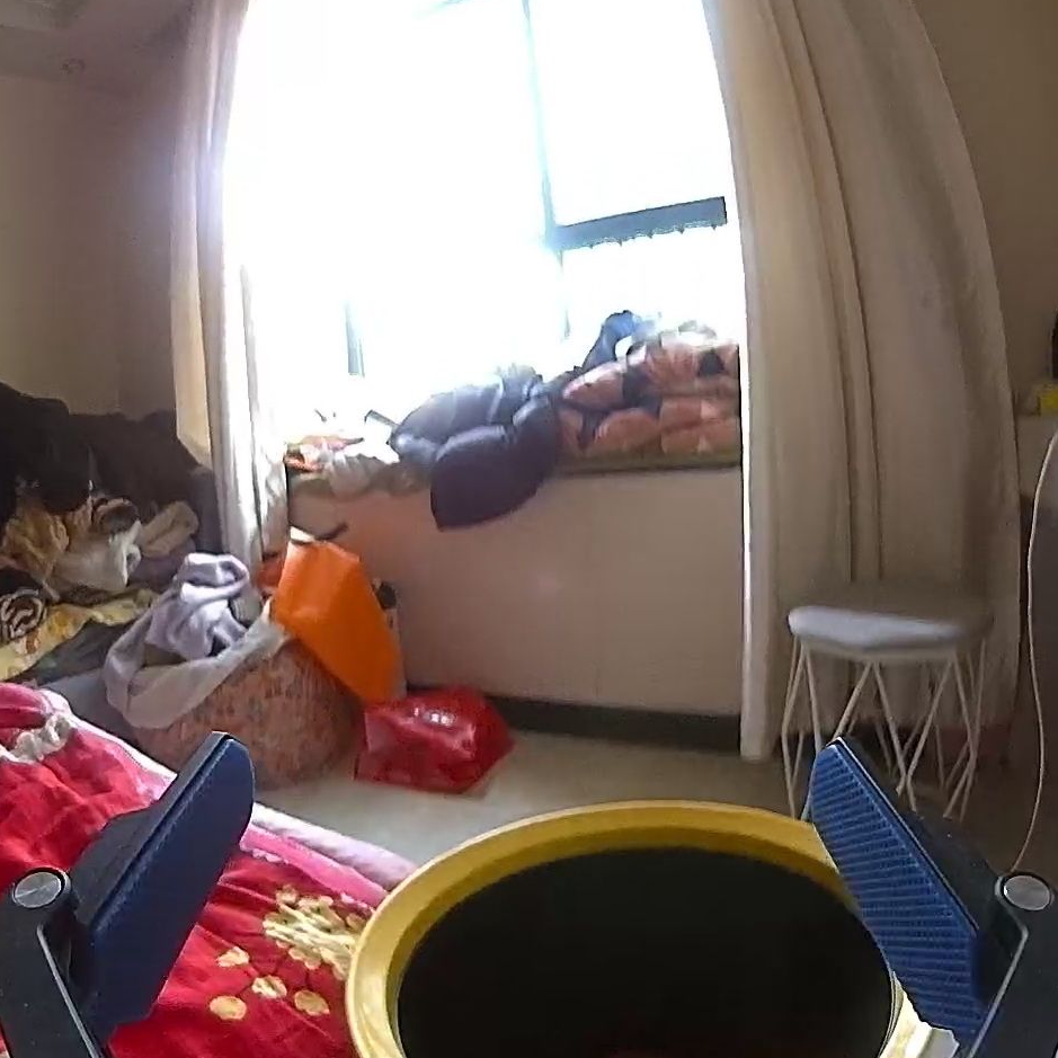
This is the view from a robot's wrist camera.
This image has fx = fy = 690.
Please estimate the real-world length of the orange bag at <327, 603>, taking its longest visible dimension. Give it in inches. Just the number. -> 15.5
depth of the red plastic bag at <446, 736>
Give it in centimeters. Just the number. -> 154.4
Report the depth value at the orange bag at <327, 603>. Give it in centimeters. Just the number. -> 158.5
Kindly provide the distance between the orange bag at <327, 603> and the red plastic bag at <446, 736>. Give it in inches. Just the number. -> 16.5
